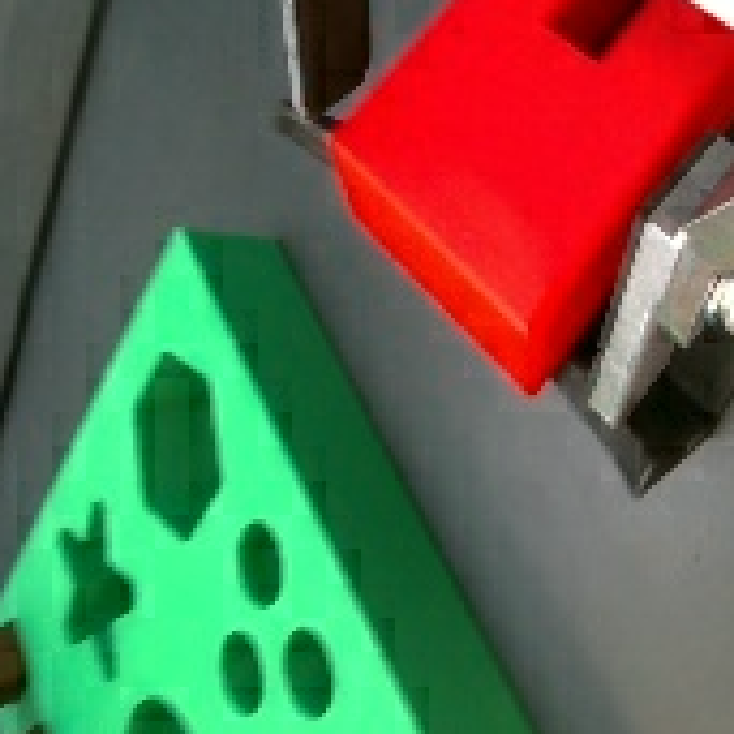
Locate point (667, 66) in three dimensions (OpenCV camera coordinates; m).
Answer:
(0.068, -0.051, 0.146)

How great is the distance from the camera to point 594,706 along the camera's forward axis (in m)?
0.21

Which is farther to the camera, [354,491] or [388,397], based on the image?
[388,397]

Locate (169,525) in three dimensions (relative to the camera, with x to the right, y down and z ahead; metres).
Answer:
(-0.075, 0.045, 0.263)

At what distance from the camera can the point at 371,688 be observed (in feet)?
0.67

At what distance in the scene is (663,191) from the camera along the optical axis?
10.2cm

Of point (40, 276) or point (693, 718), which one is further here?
point (40, 276)

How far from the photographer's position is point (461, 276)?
141 mm

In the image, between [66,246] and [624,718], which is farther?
[66,246]

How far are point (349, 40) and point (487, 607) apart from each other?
0.494 feet

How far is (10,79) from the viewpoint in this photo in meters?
0.36

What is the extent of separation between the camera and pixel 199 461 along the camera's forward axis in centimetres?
29.2

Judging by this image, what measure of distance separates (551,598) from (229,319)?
132 millimetres

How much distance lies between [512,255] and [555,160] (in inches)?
0.80

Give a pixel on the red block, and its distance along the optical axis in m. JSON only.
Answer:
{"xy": [542, 139], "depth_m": 0.146}

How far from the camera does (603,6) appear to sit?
0.17 metres

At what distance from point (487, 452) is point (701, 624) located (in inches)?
3.09

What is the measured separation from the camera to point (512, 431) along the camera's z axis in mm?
227
